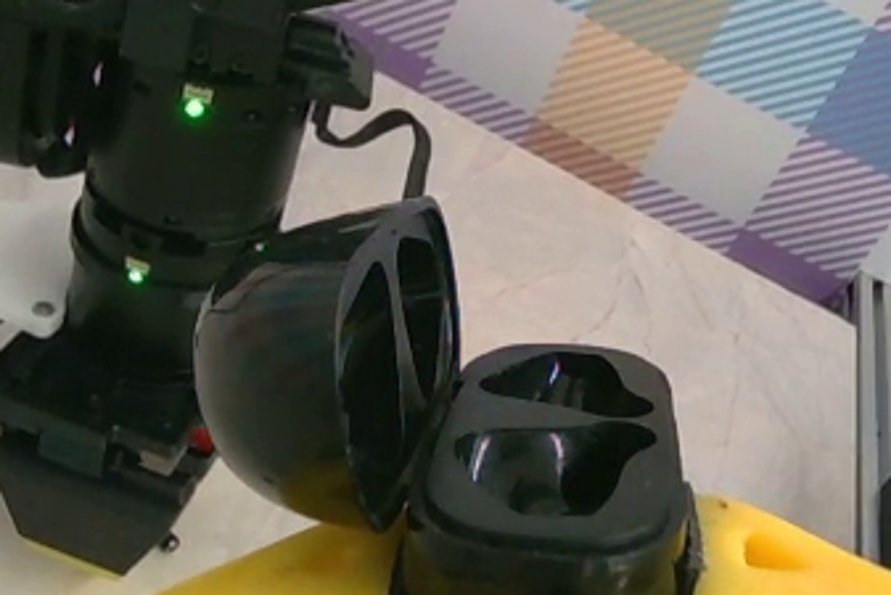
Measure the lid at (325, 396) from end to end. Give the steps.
Actual span: about 2.2 cm
Edge pixels: (325, 220), (325, 519)
Span in pixels = 519 - 220 = 299 px
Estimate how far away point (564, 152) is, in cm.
78.7
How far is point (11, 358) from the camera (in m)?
0.297
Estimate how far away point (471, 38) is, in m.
0.769
